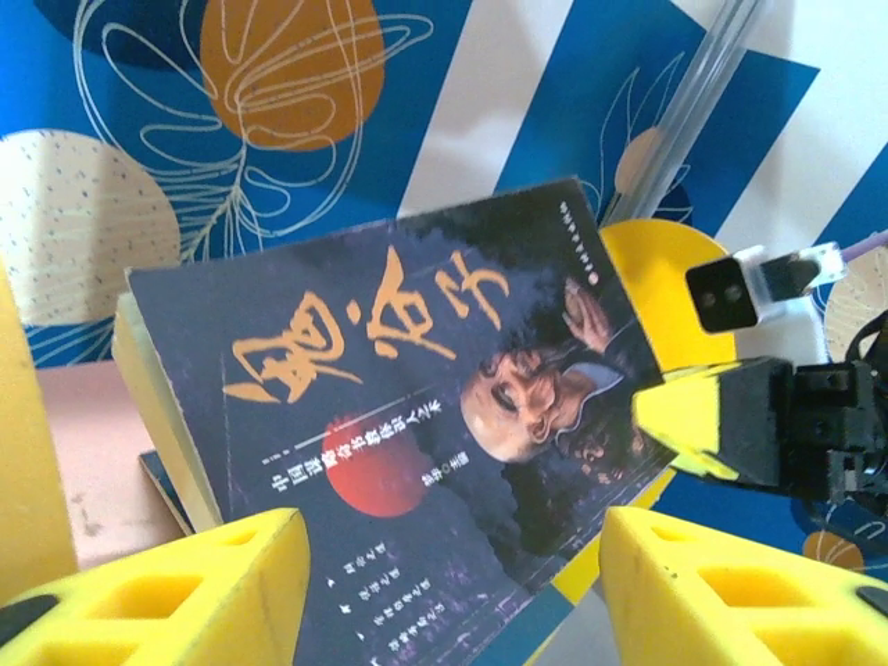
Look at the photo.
Prompt: Is the book at pixel (418, 380) beyond where the jaws end up after a 5 cm advance along their pointing direction? Format: JSON
Response: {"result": true}

Prompt: gripper axis vs the book at pixel (418, 380): inside 2 cm? Format: JSON
Response: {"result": false}

